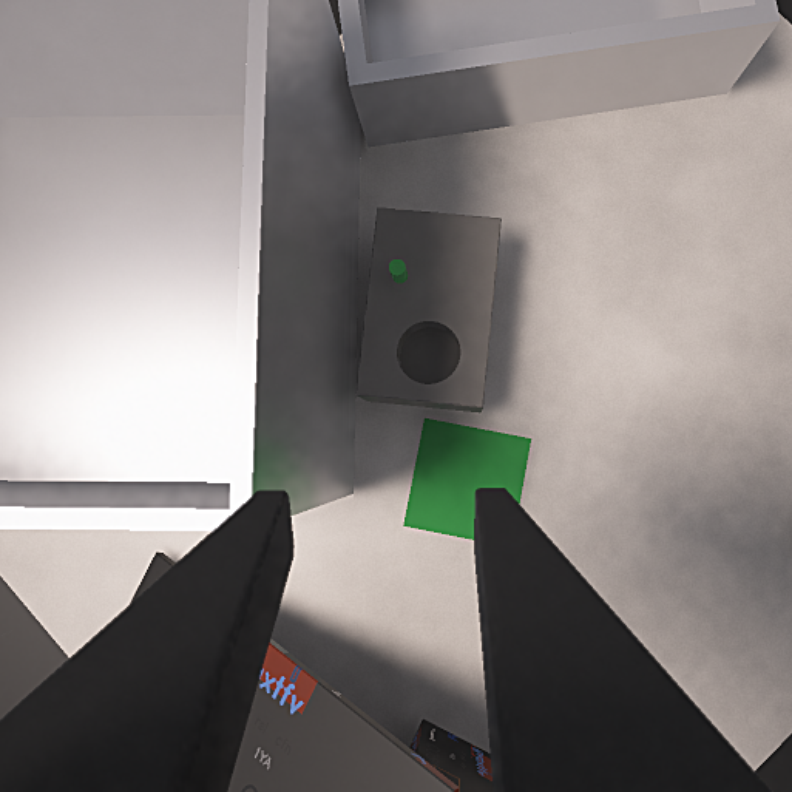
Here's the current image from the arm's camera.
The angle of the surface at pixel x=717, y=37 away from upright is 1°.
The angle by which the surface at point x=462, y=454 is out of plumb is 90°.
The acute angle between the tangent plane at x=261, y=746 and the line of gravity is 63°.
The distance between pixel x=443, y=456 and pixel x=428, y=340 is 5cm.
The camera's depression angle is 83°.
